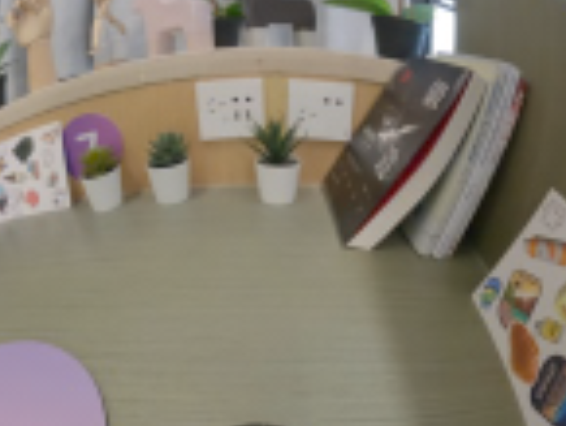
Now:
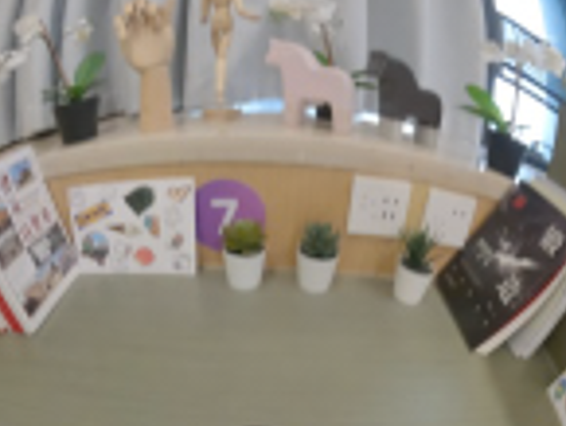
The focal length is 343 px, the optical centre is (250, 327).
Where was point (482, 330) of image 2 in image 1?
[356, 218]
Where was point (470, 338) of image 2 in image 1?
[344, 230]
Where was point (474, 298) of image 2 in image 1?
[352, 187]
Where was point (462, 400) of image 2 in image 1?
[307, 296]
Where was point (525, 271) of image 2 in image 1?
[404, 138]
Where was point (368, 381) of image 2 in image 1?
[182, 276]
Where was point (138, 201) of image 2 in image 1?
[23, 150]
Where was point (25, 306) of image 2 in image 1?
out of view
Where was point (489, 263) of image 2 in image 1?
[372, 146]
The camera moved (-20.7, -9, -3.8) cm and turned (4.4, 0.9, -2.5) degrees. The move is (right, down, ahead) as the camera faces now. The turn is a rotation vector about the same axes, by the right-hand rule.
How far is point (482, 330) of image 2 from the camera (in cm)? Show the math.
In image 1: (356, 218)
Lens distortion: too large to triangulate
Depth by eye: about 39.6 cm
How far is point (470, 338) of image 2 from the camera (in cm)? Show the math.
In image 1: (344, 230)
Lens distortion: too large to triangulate
Depth by eye: about 41.3 cm
